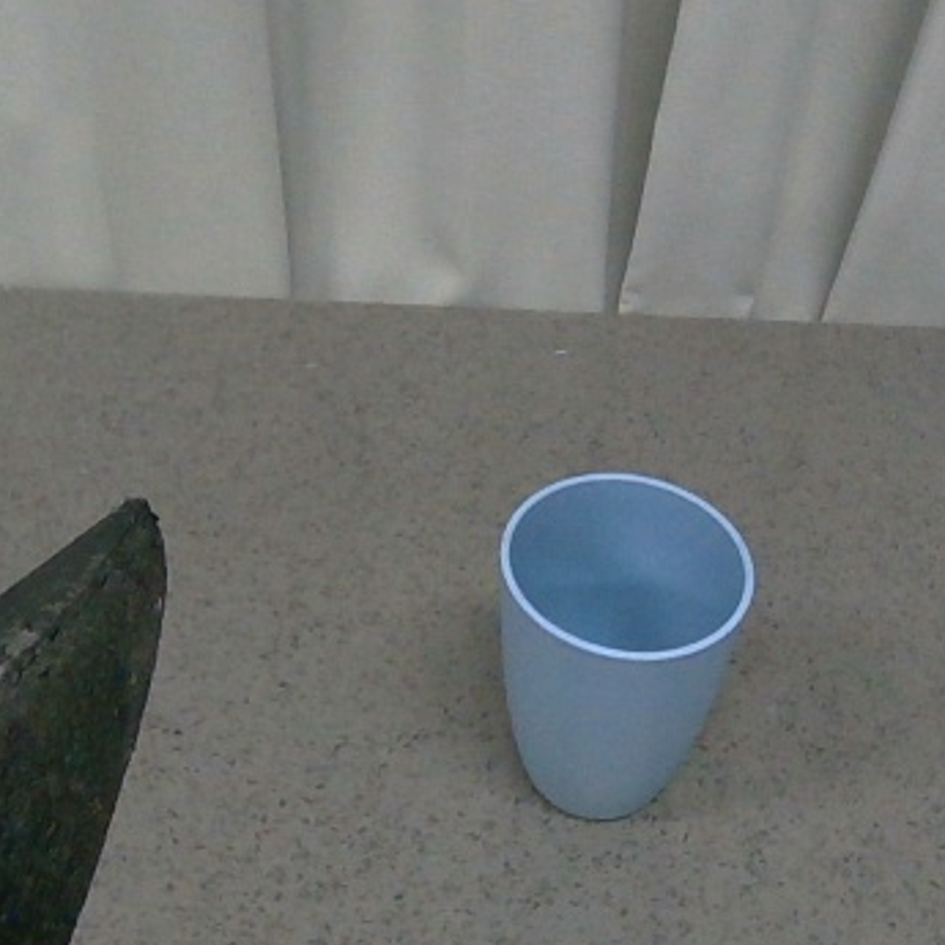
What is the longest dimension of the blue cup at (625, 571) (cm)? Roughly 11.4 centimetres
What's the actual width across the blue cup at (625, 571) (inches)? Roughly 2.8 inches
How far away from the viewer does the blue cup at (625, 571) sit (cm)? Roughly 39.0 centimetres
